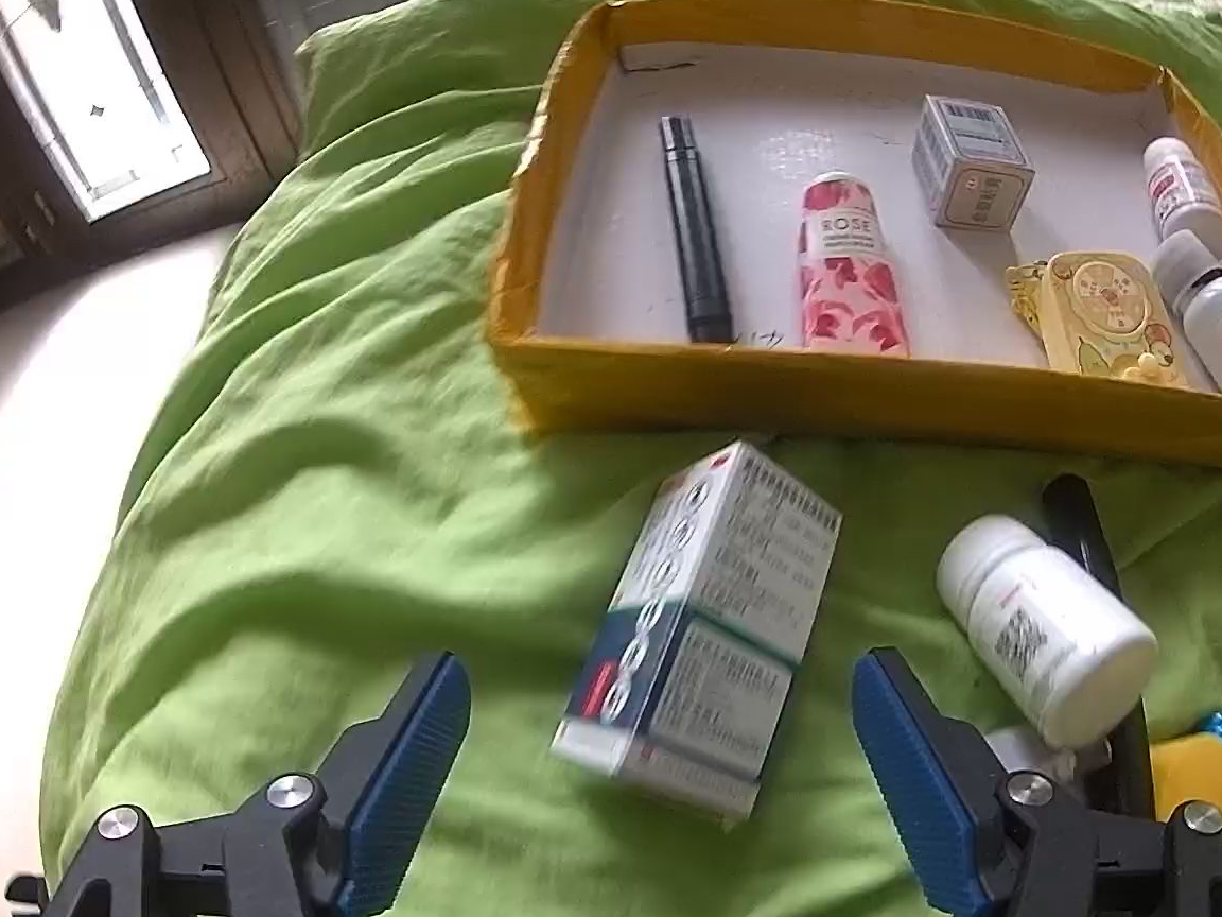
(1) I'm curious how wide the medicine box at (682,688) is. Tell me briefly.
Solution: Maybe 4.5 cm.
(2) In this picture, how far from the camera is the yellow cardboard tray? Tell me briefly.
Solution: Depth: 16.9 cm.
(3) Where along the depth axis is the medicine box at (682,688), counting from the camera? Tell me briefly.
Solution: Maybe 12.3 cm.
